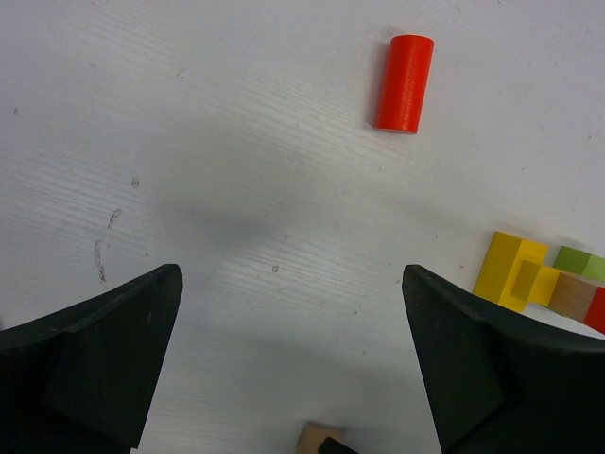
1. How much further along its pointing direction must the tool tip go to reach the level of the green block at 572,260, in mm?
84 millimeters
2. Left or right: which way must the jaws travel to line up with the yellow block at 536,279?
right
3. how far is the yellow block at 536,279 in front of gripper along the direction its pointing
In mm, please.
52 millimeters
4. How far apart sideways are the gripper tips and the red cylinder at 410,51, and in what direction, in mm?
right: 64 millimeters
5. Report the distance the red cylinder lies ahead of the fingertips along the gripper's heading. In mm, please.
123 millimeters
